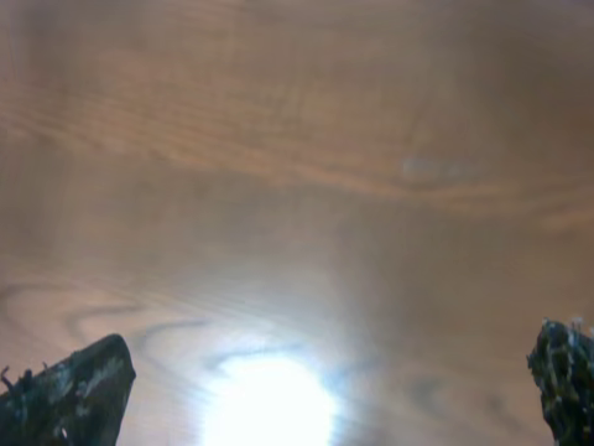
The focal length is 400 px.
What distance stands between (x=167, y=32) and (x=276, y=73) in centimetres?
16.2

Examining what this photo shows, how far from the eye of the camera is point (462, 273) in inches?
16.79

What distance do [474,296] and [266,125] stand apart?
12.17 inches

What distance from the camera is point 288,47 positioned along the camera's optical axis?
1.624ft

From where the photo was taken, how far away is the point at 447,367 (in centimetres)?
42.0

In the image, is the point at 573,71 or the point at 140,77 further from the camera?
the point at 140,77

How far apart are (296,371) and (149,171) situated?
0.303 meters

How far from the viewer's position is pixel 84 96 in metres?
0.548

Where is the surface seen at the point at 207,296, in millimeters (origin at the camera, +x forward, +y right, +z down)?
(484, -106, 87)

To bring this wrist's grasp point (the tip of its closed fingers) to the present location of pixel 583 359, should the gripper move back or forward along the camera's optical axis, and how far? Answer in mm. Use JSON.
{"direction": "back", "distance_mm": 23}

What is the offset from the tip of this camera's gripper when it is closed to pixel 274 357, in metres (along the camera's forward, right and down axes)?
(0.366, -0.031, 0.119)

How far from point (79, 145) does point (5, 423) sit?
1.801 feet

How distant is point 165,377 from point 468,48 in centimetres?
52.3

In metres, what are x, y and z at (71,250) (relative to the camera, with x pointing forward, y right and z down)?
(0.528, -0.288, 0.036)

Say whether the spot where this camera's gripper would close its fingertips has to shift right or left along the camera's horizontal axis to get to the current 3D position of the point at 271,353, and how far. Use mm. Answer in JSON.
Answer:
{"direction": "left", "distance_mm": 34}

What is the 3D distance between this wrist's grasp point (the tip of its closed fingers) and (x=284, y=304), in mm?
374

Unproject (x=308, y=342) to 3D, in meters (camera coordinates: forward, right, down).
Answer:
(0.454, 0.014, 0.135)

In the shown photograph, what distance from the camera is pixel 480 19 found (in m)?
0.450

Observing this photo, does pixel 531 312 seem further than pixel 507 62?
No

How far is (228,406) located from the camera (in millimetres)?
466

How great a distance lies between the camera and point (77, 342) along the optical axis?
51.4 cm

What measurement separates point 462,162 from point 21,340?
58.5 cm

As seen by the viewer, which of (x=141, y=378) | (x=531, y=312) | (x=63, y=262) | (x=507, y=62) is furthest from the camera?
(x=63, y=262)

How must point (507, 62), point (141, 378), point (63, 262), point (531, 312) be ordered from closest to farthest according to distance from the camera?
point (531, 312) < point (507, 62) < point (141, 378) < point (63, 262)

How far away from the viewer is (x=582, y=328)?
396 millimetres

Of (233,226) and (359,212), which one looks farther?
(233,226)

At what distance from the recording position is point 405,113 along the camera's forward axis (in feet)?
1.500
